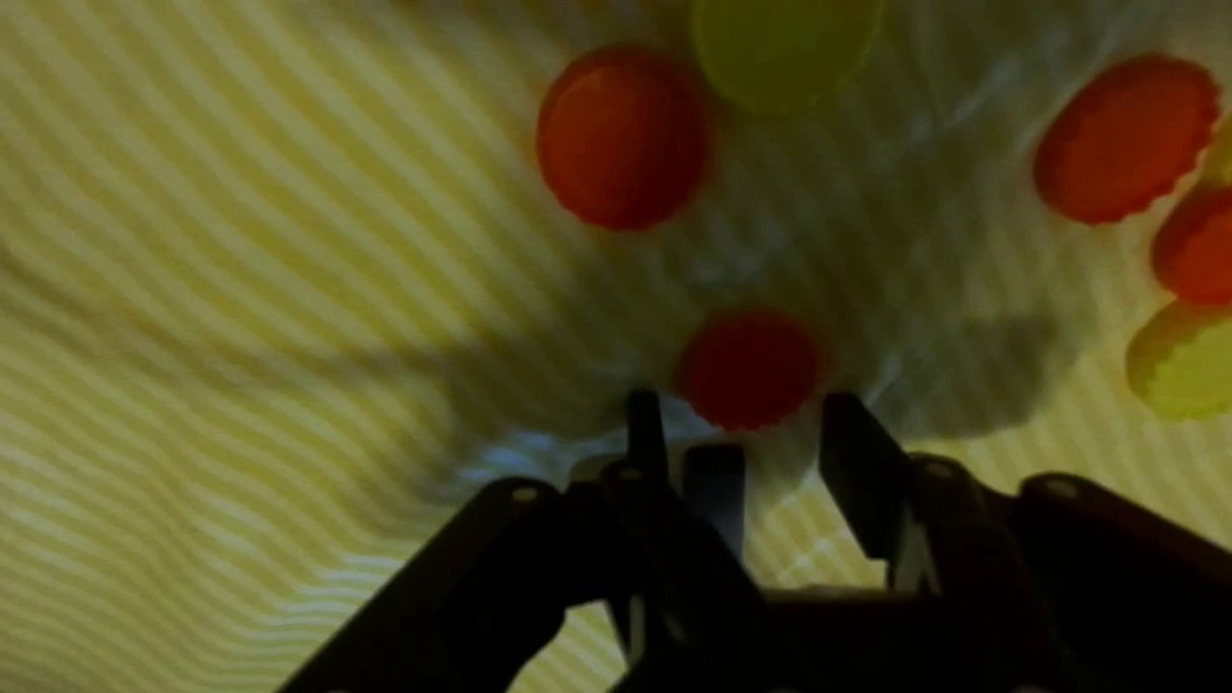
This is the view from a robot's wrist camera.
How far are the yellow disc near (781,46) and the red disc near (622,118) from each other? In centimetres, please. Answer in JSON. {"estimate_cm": 3.0}
